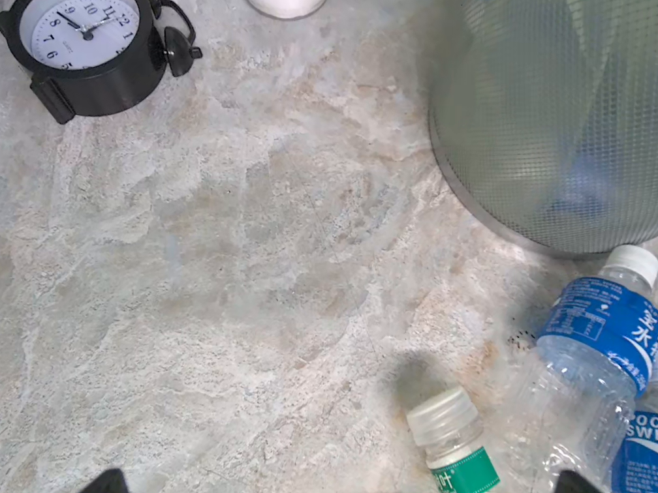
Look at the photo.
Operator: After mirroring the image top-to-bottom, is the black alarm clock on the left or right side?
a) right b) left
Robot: b
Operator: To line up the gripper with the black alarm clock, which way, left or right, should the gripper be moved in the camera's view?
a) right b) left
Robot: b
